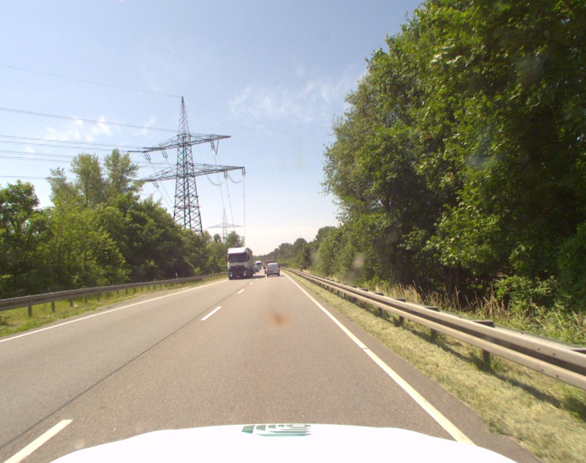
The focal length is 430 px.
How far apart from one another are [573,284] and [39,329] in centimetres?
1338

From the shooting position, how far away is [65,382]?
5.45 meters

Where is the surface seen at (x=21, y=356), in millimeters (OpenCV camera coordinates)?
(-4792, 2172, 7084)

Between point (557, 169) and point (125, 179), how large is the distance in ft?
176

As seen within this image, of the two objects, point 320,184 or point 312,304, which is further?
point 320,184

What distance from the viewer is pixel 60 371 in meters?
6.04

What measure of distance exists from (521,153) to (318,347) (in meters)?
6.63

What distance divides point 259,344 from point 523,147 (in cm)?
852

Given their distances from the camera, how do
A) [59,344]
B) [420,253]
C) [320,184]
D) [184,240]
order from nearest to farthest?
1. [59,344]
2. [420,253]
3. [320,184]
4. [184,240]

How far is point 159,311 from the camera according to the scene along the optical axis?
1427 centimetres

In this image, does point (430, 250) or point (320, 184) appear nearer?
point (430, 250)

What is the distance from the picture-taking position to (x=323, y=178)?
2412cm

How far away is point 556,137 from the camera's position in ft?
33.5

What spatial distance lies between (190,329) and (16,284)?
21230 millimetres

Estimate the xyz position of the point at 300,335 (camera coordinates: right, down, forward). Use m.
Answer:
(0.14, 2.21, 8.98)

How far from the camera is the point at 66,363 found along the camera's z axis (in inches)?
258

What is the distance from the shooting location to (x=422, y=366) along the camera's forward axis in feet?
19.7

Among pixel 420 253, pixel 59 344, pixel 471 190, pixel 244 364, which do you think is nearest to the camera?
pixel 244 364

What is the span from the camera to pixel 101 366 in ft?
20.6

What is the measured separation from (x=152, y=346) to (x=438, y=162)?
11.4m

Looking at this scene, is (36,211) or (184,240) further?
(184,240)

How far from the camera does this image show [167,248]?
5212 centimetres

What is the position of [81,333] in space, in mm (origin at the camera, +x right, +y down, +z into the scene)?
(-4999, 2383, 9600)
